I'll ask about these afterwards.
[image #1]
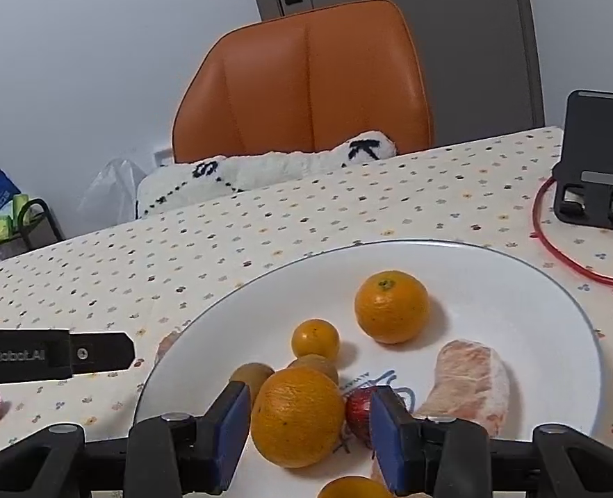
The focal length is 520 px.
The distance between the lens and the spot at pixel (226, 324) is 28.1 centimeters.
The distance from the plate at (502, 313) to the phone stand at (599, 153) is 18.3 centimeters.
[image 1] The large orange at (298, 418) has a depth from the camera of 20.0 centimeters.
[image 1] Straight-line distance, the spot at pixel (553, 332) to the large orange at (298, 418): 11.8 centimeters.
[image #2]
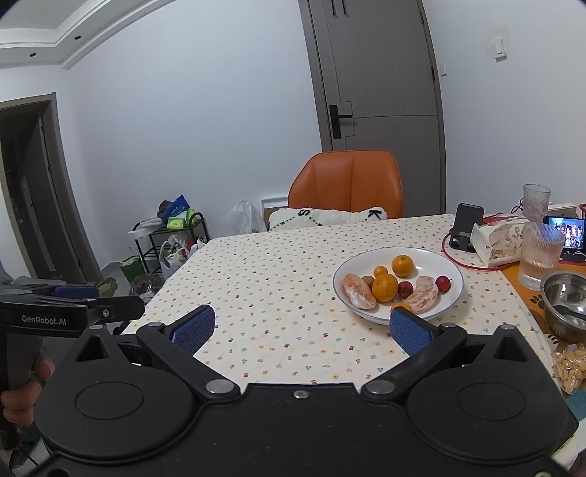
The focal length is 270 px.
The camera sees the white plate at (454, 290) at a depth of 35.9 centimeters.
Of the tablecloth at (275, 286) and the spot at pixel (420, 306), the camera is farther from the tablecloth at (275, 286).
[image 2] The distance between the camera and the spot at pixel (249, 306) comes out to 46.0 centimeters.
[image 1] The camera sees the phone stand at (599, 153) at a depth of 33.6 centimeters.
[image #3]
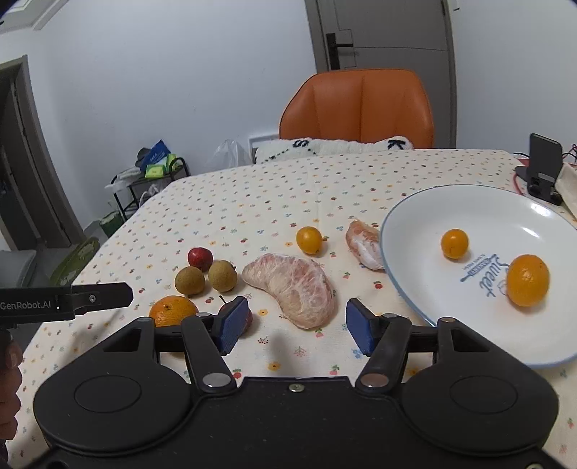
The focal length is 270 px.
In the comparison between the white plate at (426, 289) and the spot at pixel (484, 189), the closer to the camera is the white plate at (426, 289).
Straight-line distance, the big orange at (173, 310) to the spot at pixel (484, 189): 30.3 centimeters.
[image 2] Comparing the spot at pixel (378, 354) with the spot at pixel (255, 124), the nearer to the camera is the spot at pixel (378, 354).
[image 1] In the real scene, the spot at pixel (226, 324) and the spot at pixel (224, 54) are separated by 71.8 centimeters, point to point.
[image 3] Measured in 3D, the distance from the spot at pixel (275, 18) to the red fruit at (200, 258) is 163.7 centimeters.
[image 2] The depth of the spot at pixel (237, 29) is 149.3 centimeters.
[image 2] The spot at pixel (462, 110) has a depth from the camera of 128.6 centimeters.
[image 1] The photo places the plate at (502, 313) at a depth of 24.4 centimeters.
